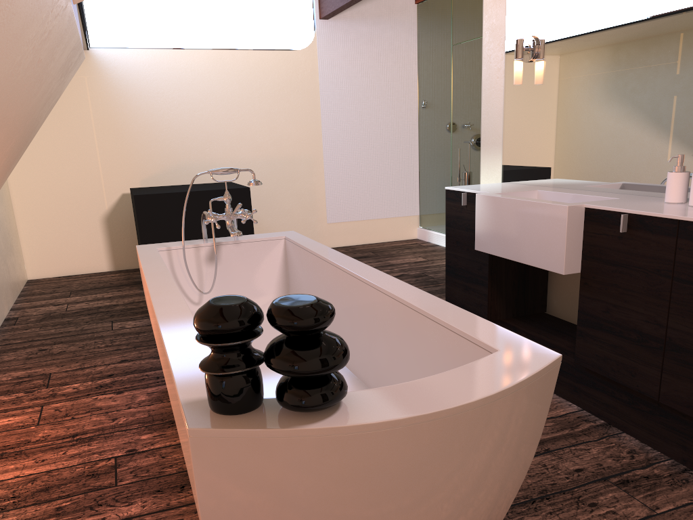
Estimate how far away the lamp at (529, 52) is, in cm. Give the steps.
Endpoints: (537, 37), (535, 84)
Physical span ≈ 23.0 cm
Apparent span = sqrt((537 - 535)^2 + (84 - 37)^2) = 47 px
Focal length ≈ 600 px
Distance = focal length * physical span / apparent span = 600 * 23.0 / 47 = 293.6 cm
